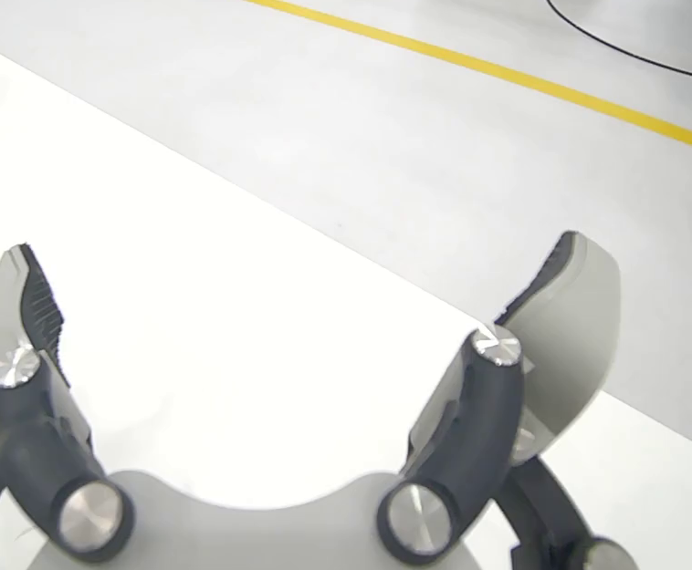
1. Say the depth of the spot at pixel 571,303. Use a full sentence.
The distance from the camera to the spot at pixel 571,303 is 8.7 centimetres.
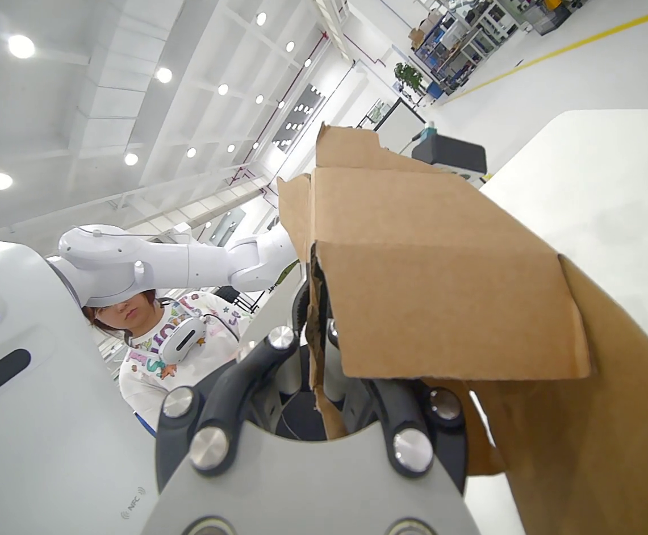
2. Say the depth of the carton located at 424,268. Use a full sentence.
The distance from the camera to the carton located at 424,268 is 8.0 centimetres.
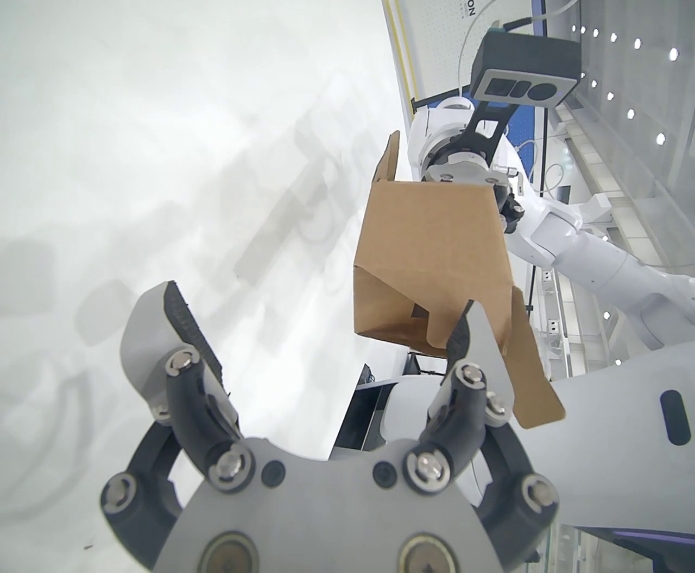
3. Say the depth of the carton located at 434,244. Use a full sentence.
The distance from the camera to the carton located at 434,244 is 14.1 centimetres.
